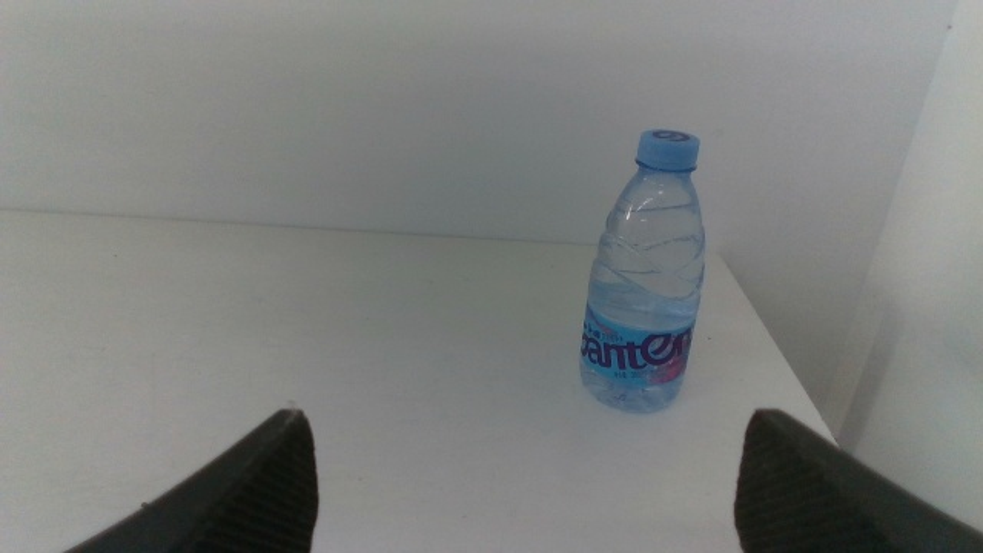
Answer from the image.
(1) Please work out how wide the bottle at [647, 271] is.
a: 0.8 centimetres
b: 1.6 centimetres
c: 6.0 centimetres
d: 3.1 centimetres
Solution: c
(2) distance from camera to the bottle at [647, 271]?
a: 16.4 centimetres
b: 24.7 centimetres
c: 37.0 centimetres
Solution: c
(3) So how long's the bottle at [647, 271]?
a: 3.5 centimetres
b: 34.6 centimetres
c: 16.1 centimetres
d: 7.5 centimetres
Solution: c
